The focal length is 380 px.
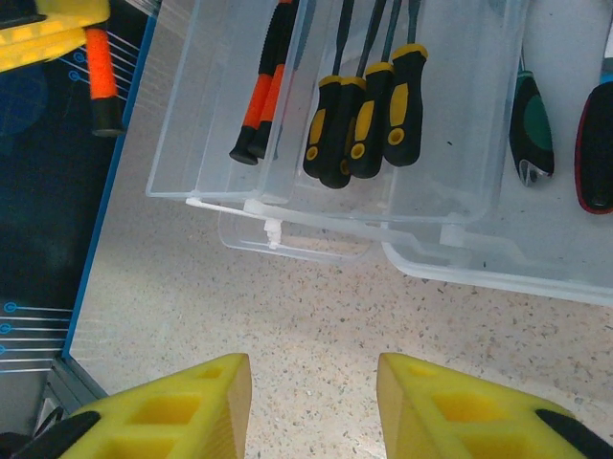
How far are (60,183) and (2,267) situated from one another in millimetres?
172

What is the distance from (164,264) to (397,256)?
1.245ft

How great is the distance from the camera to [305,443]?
0.278 meters

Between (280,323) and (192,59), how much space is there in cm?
21.5

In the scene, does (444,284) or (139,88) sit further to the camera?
(139,88)

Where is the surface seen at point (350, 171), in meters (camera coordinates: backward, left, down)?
(-0.193, -0.022, -0.032)

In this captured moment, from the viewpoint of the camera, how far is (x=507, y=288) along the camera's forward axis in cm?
14.6

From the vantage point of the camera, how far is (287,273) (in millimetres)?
329

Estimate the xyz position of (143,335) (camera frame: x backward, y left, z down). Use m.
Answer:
(-0.480, 0.212, 0.131)

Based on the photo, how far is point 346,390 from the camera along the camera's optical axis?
264 mm

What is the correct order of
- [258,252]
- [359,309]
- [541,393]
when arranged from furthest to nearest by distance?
[258,252]
[359,309]
[541,393]

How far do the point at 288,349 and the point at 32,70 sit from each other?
26.87 inches

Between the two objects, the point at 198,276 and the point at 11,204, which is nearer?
the point at 198,276

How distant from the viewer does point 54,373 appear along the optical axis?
0.670 metres

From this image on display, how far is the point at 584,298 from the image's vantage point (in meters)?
0.128

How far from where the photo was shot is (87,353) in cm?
59.3

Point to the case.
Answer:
(450, 206)

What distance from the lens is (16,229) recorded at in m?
0.641
